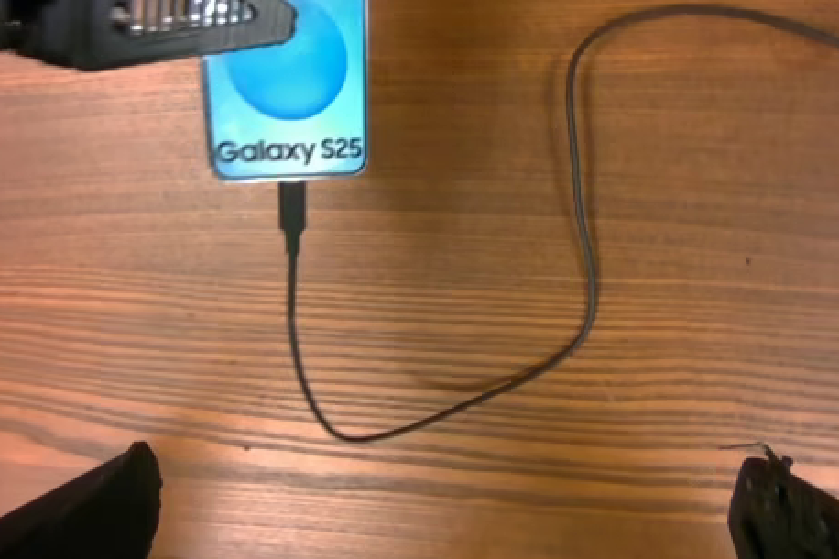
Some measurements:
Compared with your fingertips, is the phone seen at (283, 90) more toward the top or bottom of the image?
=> top
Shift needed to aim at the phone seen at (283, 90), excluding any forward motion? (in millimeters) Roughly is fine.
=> left: 72 and up: 34
